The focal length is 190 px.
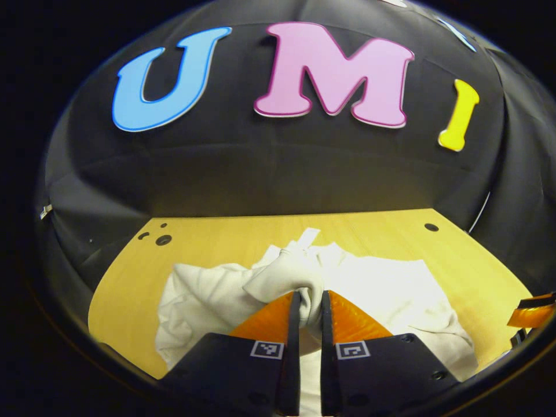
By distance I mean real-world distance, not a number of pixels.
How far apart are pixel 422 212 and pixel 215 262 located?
0.698m

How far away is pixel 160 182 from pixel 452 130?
91.0cm

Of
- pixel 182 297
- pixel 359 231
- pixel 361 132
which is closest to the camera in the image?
pixel 182 297

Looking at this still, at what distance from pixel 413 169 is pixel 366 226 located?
0.253m

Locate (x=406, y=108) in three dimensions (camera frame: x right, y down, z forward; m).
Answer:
(0.304, -0.296, 0.317)

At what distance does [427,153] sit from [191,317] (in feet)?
2.357

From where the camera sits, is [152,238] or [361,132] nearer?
[361,132]

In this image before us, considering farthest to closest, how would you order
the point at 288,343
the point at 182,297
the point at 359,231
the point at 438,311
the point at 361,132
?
the point at 359,231 > the point at 361,132 > the point at 182,297 > the point at 438,311 > the point at 288,343

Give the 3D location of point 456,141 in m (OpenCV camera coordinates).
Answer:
(0.565, -0.267, 0.354)

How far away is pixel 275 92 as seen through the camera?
322 mm

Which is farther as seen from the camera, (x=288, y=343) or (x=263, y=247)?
(x=263, y=247)

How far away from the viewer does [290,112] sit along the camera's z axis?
35.4 centimetres

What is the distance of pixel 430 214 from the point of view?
0.520 metres

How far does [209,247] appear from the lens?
0.429m

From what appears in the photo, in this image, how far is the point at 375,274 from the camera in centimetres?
29.0

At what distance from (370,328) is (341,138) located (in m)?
0.421

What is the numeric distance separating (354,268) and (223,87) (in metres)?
0.510

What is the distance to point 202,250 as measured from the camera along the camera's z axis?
1.374ft

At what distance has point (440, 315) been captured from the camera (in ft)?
0.507

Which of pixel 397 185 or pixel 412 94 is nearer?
pixel 412 94

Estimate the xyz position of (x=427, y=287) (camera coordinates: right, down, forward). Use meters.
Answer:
(0.262, 0.165, 0.223)

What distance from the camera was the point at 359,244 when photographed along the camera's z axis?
1.344ft

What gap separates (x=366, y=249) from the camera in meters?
0.388
